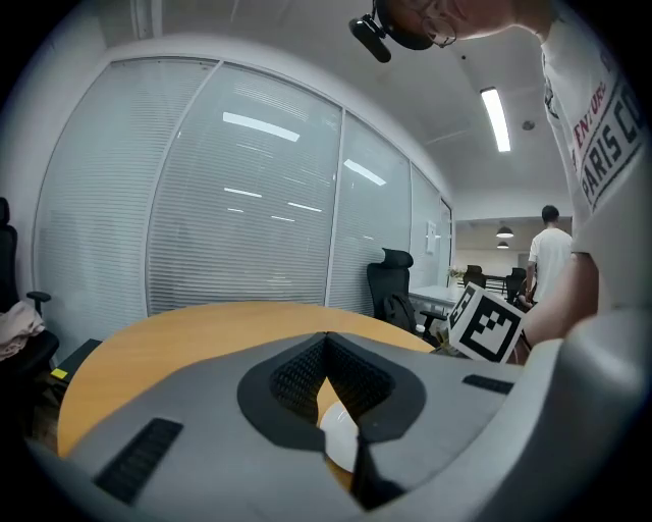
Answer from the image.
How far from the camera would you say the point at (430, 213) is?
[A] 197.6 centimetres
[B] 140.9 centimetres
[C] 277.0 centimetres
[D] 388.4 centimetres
[A] 197.6 centimetres
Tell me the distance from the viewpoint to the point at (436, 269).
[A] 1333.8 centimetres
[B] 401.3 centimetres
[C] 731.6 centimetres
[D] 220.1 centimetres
[D] 220.1 centimetres
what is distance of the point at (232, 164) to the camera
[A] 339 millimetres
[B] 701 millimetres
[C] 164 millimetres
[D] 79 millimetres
[B] 701 millimetres
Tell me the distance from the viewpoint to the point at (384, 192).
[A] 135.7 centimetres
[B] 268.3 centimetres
[A] 135.7 centimetres
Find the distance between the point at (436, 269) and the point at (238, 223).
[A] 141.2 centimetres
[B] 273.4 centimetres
[B] 273.4 centimetres
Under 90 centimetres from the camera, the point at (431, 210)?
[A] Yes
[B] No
[B] No
